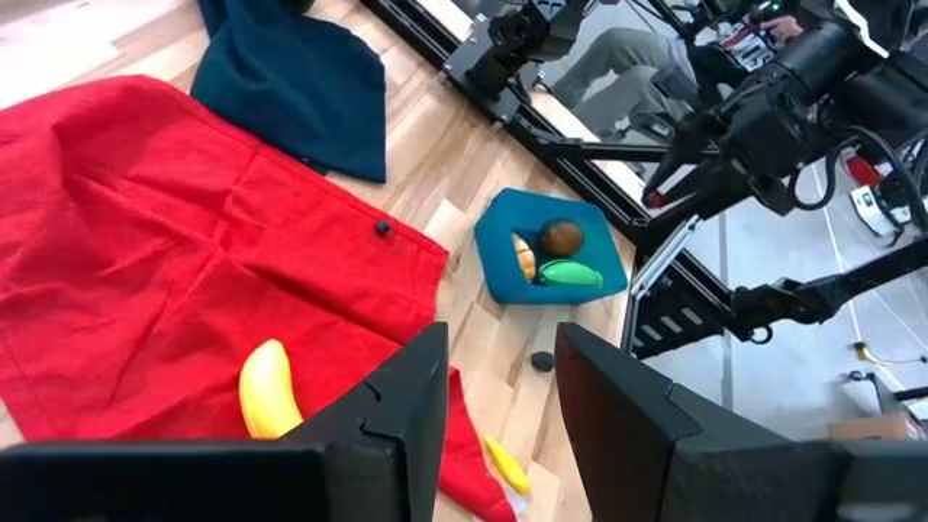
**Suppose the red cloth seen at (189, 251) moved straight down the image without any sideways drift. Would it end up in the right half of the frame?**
no

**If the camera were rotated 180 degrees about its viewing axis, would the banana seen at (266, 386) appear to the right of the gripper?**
yes

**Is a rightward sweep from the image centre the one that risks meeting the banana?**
no

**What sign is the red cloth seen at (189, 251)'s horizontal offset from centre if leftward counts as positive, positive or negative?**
positive

